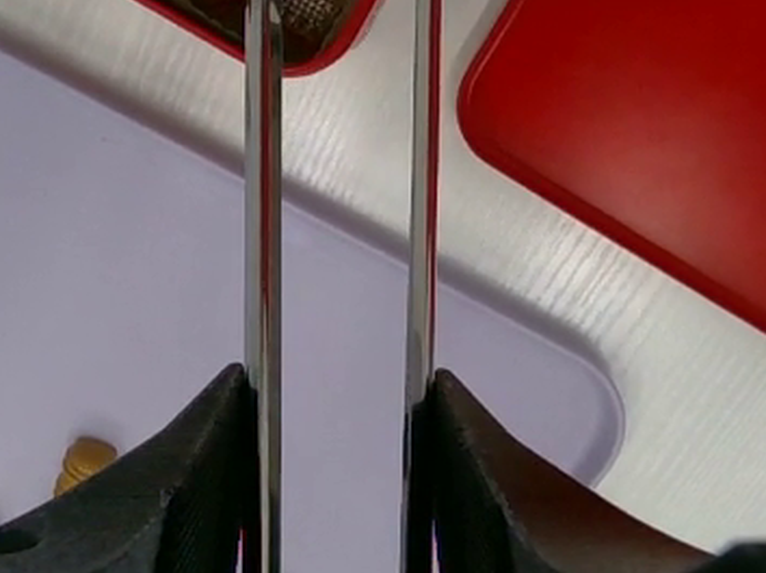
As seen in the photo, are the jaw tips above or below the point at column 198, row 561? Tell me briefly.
In the photo, the jaw tips are above the point at column 198, row 561.
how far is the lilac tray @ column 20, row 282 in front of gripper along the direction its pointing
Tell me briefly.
Roughly 12.8 cm.
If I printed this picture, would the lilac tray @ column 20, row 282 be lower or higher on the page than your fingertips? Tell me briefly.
In the picture, the lilac tray @ column 20, row 282 appears higher than the fingertips.
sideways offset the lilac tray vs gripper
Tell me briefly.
12.7 cm to the left or so.
